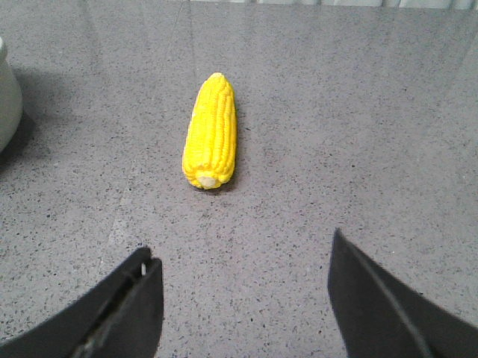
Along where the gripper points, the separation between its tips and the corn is 23.6 cm.
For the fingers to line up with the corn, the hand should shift 3.0 cm to the left.
